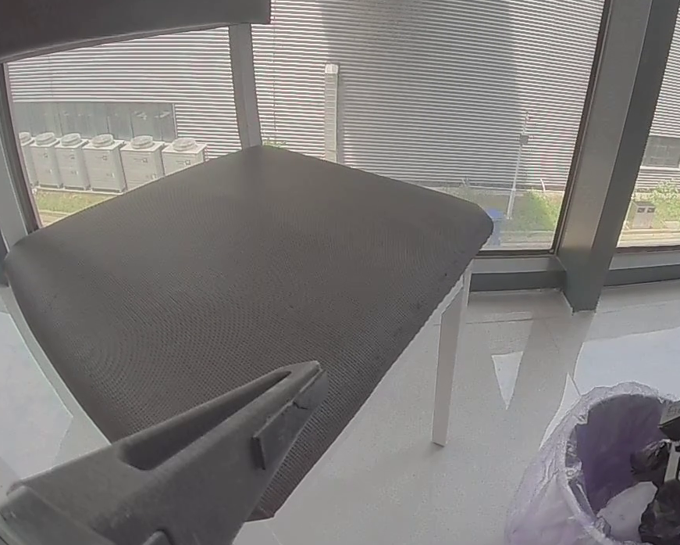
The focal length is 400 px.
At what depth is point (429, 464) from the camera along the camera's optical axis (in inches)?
25.17

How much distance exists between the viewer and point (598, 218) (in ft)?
2.337

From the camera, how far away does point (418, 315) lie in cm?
30.5

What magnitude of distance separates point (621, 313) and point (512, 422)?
42.4 centimetres

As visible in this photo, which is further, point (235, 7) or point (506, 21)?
point (506, 21)

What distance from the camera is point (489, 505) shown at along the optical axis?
22.35 inches

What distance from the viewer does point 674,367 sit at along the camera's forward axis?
2.218 ft

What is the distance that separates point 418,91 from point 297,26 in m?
0.271

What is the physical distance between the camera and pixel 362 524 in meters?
0.580

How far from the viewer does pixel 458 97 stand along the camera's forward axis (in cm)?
74.5

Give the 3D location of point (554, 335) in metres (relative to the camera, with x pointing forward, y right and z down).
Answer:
(0.812, 0.451, 0.156)

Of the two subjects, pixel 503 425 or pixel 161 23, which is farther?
pixel 503 425

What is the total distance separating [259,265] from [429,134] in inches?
23.20

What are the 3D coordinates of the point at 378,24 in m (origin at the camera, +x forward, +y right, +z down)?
(0.683, 0.045, -0.459)

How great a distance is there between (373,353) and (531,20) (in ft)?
2.361

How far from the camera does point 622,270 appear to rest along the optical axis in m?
0.861

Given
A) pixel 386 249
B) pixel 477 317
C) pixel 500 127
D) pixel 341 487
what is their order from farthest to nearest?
1. pixel 477 317
2. pixel 500 127
3. pixel 341 487
4. pixel 386 249

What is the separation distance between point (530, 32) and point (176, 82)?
0.735 m

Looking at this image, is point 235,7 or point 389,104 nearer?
point 235,7

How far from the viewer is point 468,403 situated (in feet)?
2.357

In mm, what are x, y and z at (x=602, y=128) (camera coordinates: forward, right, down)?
(658, 516, -278)

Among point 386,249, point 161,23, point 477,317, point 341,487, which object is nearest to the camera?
point 386,249

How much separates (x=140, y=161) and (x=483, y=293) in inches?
33.52
